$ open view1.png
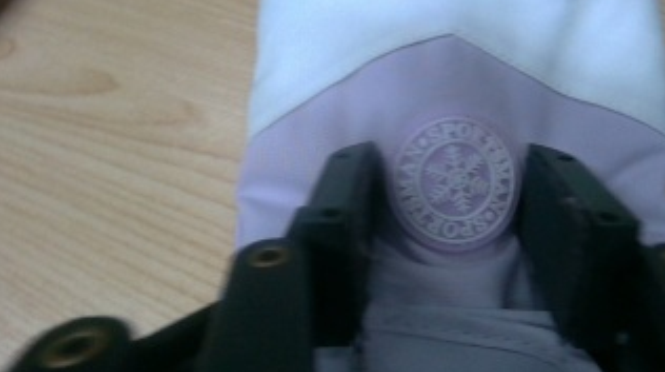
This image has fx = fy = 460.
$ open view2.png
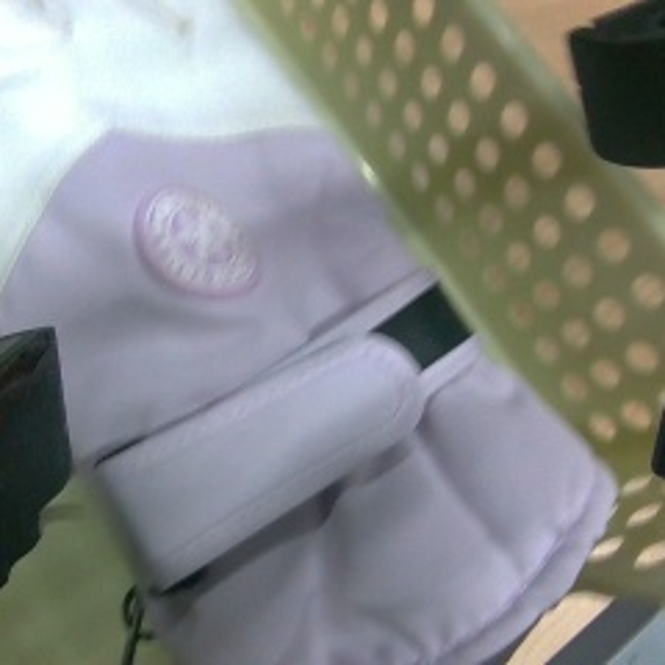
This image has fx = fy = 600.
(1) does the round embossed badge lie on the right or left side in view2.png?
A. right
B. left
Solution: B
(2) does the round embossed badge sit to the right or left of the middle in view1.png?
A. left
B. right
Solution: B
